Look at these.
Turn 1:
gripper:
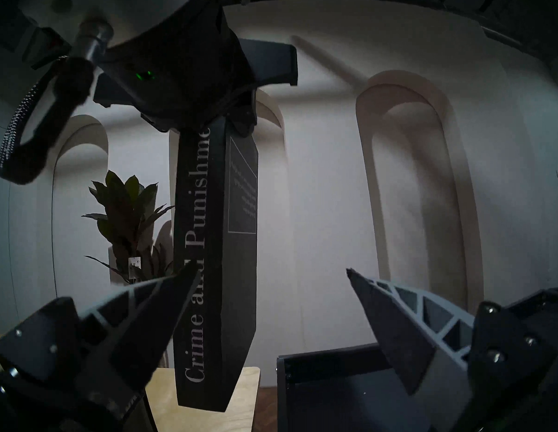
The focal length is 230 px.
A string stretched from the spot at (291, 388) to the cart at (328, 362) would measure eighty millimetres.
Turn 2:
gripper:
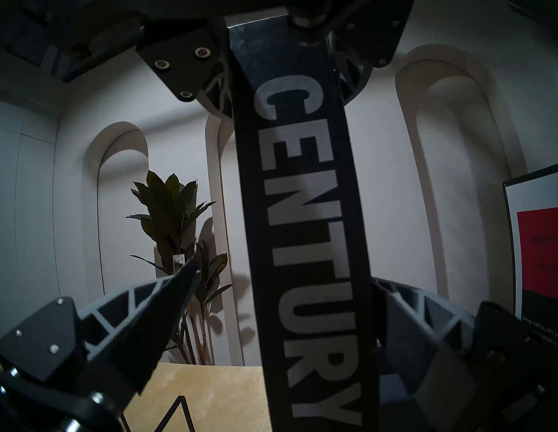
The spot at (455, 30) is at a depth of one thousand two hundred fifty millimetres.
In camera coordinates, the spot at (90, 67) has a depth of one thousand eight hundred ninety-one millimetres.
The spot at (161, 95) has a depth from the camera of one thousand six hundred thirty-seven millimetres.
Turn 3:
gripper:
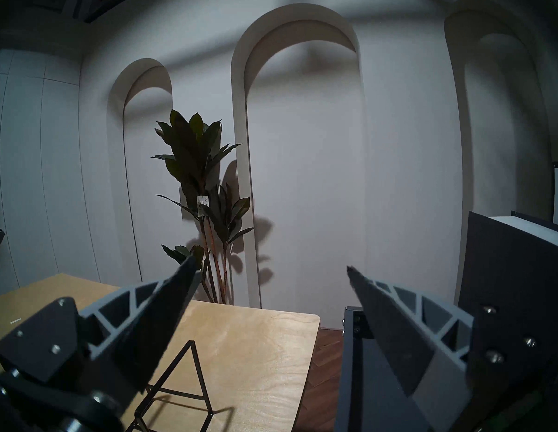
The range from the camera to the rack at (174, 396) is three hundred twenty-one millimetres.
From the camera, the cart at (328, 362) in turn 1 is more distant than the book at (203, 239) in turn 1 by two hundred nineteen millimetres.
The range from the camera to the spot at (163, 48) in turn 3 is one thousand four hundred ninety-two millimetres.
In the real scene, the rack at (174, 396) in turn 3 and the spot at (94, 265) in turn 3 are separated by two thousand four hundred seventy-eight millimetres, point to point.
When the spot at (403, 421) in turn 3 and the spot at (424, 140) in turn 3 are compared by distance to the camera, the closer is the spot at (403, 421) in turn 3.
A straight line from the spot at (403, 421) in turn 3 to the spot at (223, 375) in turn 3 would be two hundred ninety-seven millimetres long.
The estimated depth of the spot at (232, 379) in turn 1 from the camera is one hundred eighty-one millimetres.
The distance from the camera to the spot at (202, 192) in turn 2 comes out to one thousand five hundred five millimetres.
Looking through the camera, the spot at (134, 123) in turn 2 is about one thousand six hundred sixty-nine millimetres away.
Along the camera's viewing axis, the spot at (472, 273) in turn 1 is one thousand four hundred seventy-three millimetres out.
